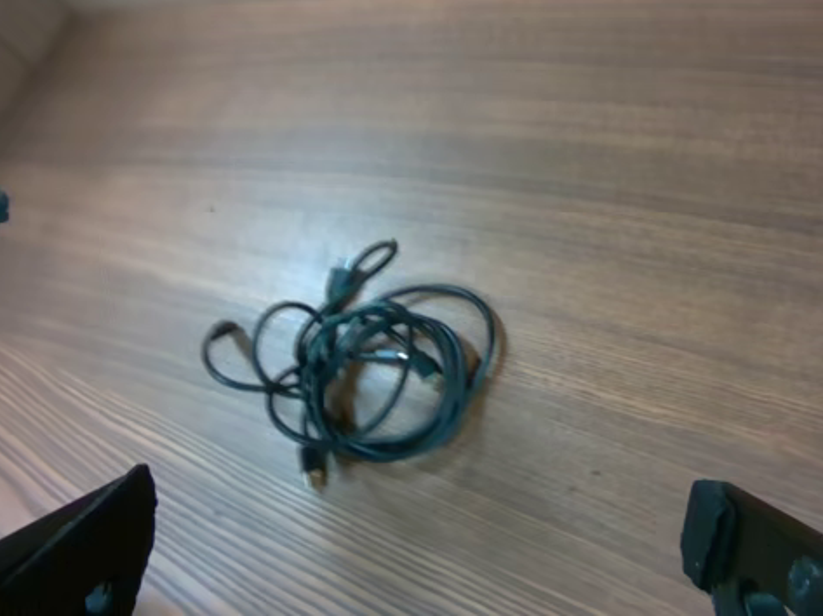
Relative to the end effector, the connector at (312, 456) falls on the left.
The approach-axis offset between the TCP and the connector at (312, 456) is 27 centimetres.
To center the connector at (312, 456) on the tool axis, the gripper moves 9 centimetres left and 21 centimetres down.
